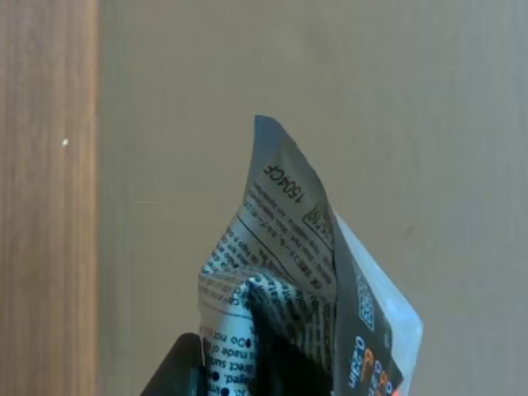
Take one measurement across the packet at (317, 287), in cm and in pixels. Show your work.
Real span ≈ 3.6 cm
Opposite edges: (198, 289), (393, 287)
Span in the image = √((393 - 198)² + (289 - 287)²) = 195 px
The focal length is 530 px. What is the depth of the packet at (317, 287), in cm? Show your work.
Distance = focal length × real span / span in the image = 530 × 3.6 / 195 = 9.8 cm
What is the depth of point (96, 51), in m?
0.306
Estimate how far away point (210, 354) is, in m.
0.082
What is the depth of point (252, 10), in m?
0.305
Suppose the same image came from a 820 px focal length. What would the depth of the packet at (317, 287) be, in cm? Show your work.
Distance = focal length × real span / span in the image = 820 × 3.6 / 195 = 15.1 cm
